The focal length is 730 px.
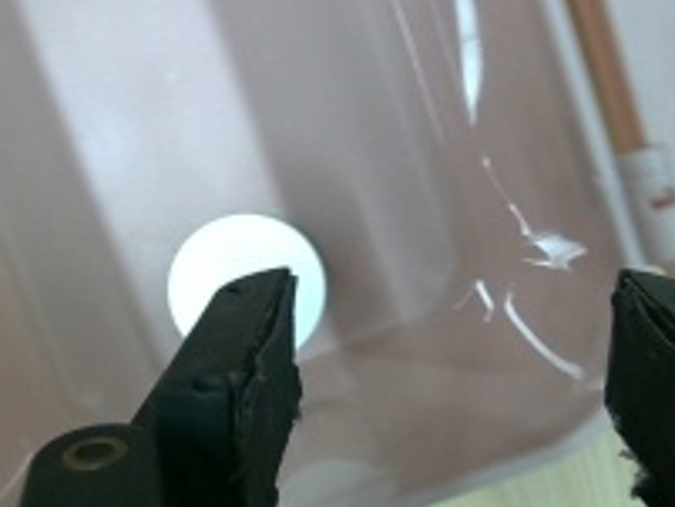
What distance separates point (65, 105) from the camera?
23.9 centimetres

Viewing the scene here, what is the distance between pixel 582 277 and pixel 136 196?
0.499ft

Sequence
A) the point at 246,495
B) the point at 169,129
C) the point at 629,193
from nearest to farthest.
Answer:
the point at 246,495
the point at 629,193
the point at 169,129

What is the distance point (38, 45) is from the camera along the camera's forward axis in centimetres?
23.7

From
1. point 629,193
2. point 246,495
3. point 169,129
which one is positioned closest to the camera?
point 246,495

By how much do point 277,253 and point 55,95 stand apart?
0.102 meters

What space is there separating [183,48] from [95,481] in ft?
0.641

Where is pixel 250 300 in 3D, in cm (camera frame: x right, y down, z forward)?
(-1.1, 0.6, 9.6)

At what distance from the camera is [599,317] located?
24.8 centimetres

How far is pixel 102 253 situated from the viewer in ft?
0.794

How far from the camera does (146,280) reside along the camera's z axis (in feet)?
0.796

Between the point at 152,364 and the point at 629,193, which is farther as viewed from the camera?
the point at 152,364

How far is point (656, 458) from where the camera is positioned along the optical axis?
3.34 inches

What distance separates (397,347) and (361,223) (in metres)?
0.044

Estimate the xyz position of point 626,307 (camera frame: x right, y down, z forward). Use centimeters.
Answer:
(3.9, 0.7, 9.5)

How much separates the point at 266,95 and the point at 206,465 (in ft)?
0.593

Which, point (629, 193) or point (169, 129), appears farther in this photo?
point (169, 129)

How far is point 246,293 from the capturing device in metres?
0.099

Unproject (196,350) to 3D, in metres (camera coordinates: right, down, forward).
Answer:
(-0.016, 0.011, 0.083)

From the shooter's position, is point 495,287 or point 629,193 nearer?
point 629,193

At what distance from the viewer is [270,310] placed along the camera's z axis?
0.093 meters

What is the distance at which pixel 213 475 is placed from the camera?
75 millimetres

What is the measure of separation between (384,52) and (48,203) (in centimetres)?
11.8
